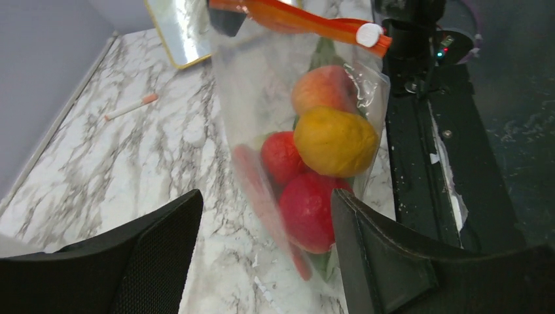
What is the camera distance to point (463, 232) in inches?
12.61

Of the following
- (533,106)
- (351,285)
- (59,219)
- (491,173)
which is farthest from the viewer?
(59,219)

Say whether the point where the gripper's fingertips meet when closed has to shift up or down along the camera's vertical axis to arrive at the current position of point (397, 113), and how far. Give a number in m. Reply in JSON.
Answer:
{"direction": "up", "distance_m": 0.090}

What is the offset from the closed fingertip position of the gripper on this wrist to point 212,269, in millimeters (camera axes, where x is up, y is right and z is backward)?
(-126, -83, -226)

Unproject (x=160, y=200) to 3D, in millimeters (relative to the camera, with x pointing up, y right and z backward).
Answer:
(-65, -194, -459)

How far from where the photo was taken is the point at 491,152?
36.1 centimetres

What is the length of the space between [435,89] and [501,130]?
0.349 feet

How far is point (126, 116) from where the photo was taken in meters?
0.603

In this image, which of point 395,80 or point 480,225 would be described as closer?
point 480,225

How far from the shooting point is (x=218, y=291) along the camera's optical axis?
1.171ft

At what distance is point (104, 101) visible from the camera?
66.0 centimetres

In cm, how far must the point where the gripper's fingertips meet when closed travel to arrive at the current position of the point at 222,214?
28.5

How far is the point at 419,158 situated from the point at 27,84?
816mm

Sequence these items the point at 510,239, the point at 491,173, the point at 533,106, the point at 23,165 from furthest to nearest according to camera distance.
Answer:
the point at 23,165
the point at 533,106
the point at 491,173
the point at 510,239

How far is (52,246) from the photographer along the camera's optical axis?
464mm

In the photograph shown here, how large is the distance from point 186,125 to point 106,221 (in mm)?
213

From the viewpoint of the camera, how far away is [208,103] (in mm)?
557

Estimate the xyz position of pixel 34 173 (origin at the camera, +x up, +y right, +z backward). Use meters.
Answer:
(-0.027, -0.509, -0.581)

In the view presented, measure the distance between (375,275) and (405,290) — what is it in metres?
0.020

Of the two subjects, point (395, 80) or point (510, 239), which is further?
point (395, 80)

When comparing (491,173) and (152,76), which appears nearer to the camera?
(491,173)

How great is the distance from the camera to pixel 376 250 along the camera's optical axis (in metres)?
0.084

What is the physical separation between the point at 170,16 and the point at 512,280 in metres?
0.688

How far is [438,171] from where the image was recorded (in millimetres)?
368

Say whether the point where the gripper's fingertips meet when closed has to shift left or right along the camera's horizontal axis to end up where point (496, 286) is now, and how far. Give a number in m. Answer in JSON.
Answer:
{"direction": "right", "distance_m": 0.040}

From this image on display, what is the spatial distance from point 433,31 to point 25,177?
82.0 cm

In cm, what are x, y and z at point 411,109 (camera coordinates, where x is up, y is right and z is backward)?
(7.7, 20.0, -42.8)
